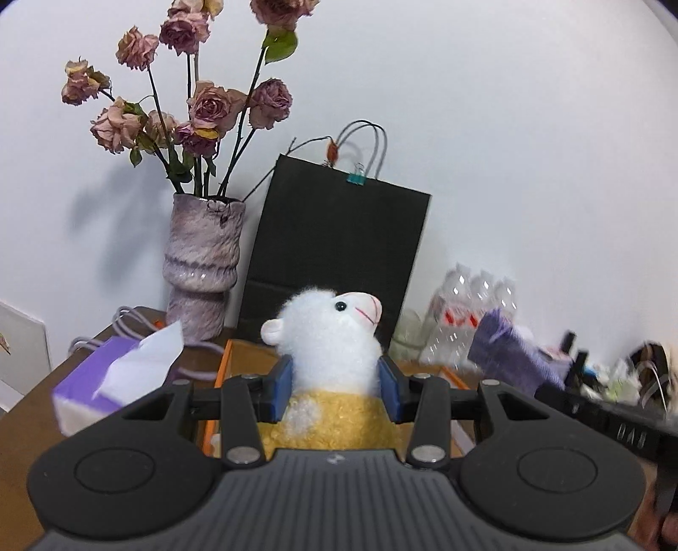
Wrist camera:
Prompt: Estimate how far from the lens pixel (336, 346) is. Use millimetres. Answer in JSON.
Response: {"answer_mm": 142}

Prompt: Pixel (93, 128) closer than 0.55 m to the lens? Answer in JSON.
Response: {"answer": true}

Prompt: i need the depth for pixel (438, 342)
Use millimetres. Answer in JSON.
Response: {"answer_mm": 613}

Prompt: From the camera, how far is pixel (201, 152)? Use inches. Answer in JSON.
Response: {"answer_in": 14.4}

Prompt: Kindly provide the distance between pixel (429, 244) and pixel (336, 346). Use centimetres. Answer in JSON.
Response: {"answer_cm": 51.2}

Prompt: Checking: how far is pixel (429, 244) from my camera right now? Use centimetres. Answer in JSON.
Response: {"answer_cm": 60.8}

